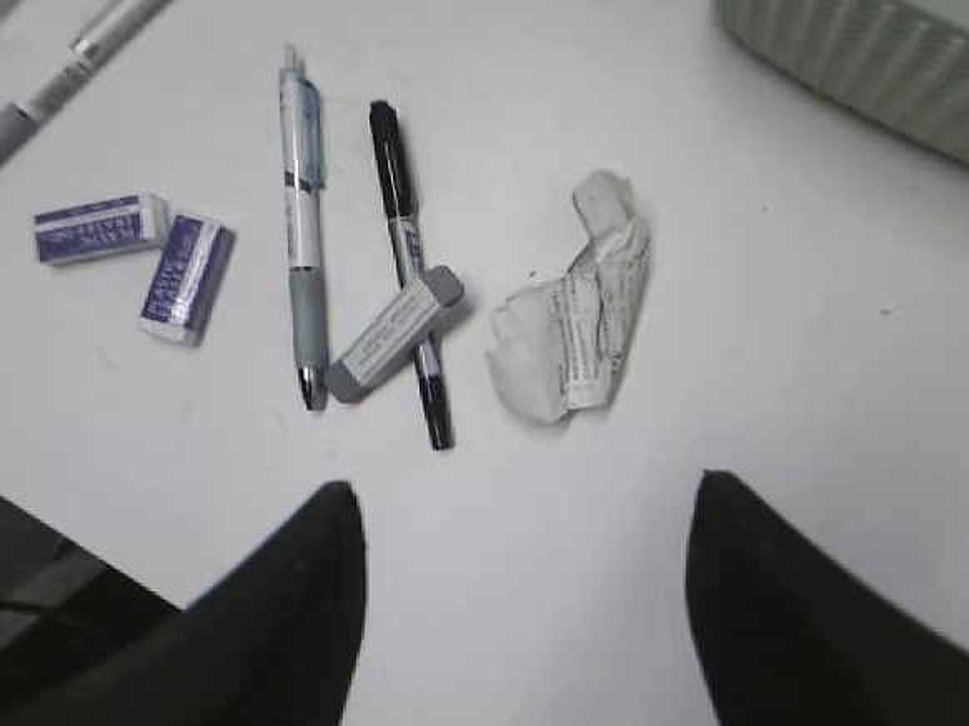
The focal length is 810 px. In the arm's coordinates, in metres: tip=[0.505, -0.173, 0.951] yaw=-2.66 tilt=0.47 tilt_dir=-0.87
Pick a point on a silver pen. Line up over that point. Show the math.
Silver pen: at (87, 54)
Where the gripper would land: (573, 453)
Gap right in the picture: about -0.194 m
Gap up in the picture: about 0.159 m
Picture right, in the arm's axes = (cos(yaw), sin(yaw)) = (cos(-2.66), sin(-2.66)) = (-0.886, -0.463)
Picture up, in the arm's axes = (-sin(yaw), cos(yaw)) = (0.463, -0.886)
Move = gap right * picture right + gap up * picture up = -0.194 * (-0.886, -0.463) + 0.159 * (0.463, -0.886) = (0.246, -0.051) m
New position = tip + move = (0.505, -0.173) + (0.246, -0.051) = (0.751, -0.224) m
Distance to move = sqrt(0.246^2 + (-0.051)^2) = 0.251 m
Lined up before moving (within 0.02 m)? 0.251 >= 0.02, so no
